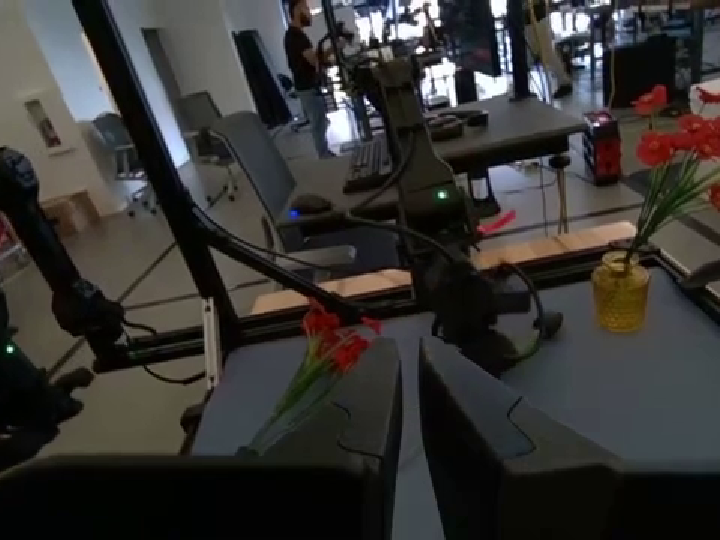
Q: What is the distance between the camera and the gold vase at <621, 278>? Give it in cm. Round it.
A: 65
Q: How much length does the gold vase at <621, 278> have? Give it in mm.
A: 113
